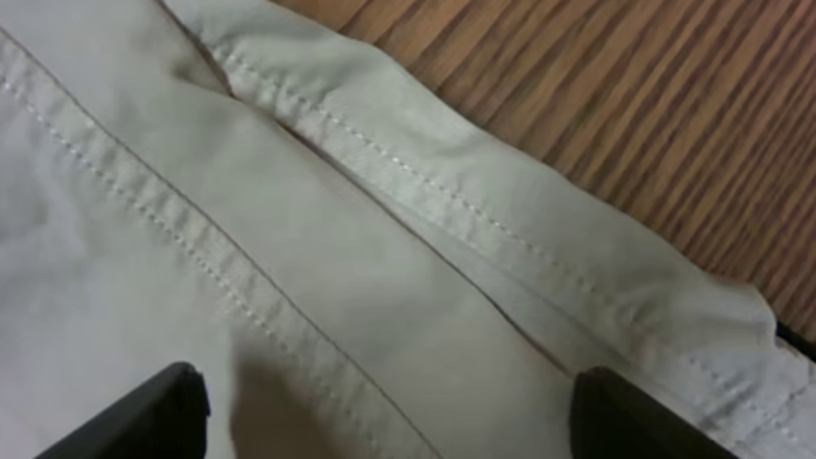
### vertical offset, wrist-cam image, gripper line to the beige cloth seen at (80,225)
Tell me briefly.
That's 0.017 m up, gripper frame.

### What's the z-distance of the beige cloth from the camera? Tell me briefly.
The camera is 0.110 m from the beige cloth.

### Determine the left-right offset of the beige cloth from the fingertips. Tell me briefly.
Close to 0.056 m to the left.

